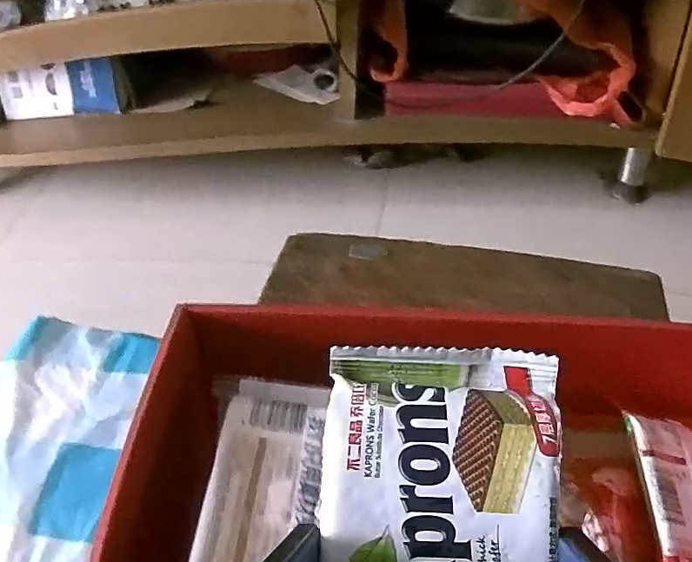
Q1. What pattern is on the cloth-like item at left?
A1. Blue and white checks

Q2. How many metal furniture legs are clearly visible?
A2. Just one

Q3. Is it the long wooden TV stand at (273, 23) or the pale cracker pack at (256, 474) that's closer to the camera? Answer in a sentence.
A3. Of the long wooden TV stand at (273, 23) and the pale cracker pack at (256, 474), the camera is closer to the pale cracker pack.

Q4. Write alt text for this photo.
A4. A white Kaprons wafer packet is held over a red box of snacks, with a low wooden shelf unit behind.

